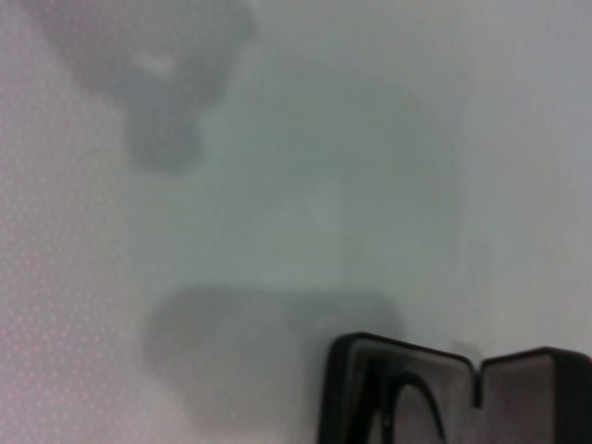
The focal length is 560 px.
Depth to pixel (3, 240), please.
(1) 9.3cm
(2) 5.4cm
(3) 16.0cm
3
